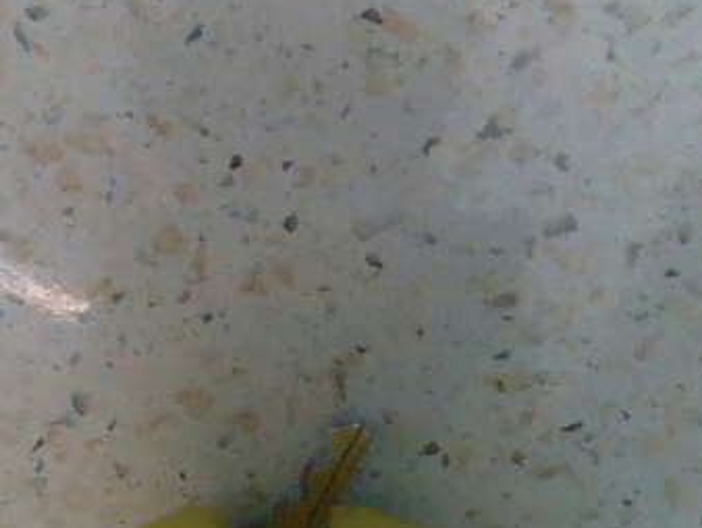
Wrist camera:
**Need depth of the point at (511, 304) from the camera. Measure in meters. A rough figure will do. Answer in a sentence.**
Looking through the camera, the point at (511, 304) is about 0.09 meters away.

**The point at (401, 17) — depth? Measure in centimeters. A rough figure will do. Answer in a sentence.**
Along the camera's viewing axis, the point at (401, 17) is 8 centimeters out.

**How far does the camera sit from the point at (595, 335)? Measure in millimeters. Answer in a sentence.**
The point at (595, 335) appears at a camera distance of 91 millimeters.

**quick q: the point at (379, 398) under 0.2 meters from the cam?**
yes

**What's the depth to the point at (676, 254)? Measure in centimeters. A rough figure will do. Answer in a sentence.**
Looking through the camera, the point at (676, 254) is about 9 centimeters away.

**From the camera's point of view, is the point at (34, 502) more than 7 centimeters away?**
yes

